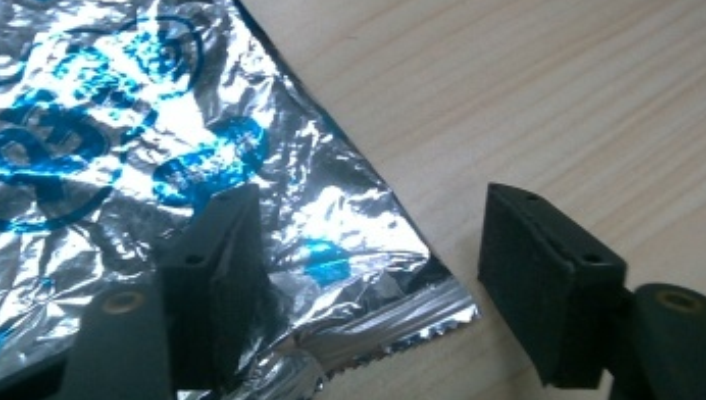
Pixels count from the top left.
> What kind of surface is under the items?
Light wood-grain surface
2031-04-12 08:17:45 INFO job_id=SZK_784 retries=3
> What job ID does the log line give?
The job ID in the log line is SZK_784.
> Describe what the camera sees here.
A shiny silver packet with blue markings lies on a pale surface with a wood grain. Two dark gripper fingers reach in from the bottom of the view, one over the packet and the other to its right.
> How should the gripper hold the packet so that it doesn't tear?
Gently, with a light squeeze
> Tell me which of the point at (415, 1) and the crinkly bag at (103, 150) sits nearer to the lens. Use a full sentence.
Between the crinkly bag at (103, 150) and the point at (415, 1), the nearer to the camera turns out to be the crinkly bag at (103, 150).
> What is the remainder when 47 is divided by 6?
5
